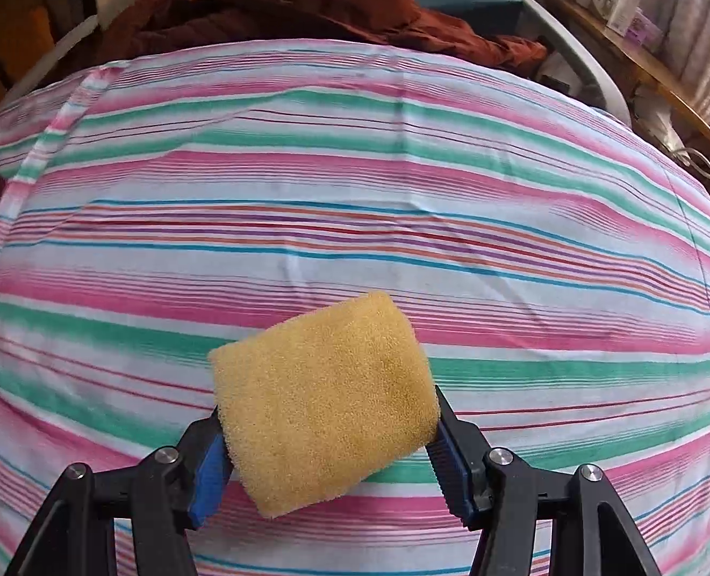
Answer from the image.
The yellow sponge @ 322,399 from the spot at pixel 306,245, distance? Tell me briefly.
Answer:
~8.5 cm
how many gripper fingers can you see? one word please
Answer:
two
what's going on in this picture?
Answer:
a black two-fingered gripper is holding a soft yellow sponge-like block over a striped cloth in pink, green, blue and white.
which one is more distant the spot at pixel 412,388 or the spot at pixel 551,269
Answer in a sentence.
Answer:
The spot at pixel 551,269 sits farther back.
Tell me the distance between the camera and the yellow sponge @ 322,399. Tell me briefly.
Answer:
9.2 cm.
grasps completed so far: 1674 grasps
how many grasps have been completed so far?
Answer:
1674 grasps
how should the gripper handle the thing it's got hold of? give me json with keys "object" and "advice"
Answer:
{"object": "yellow sponge-like block", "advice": "it looks soft, so squeeze gently from both sides and keep the grip steady"}
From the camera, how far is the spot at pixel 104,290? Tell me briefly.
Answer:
Around 13.9 cm.
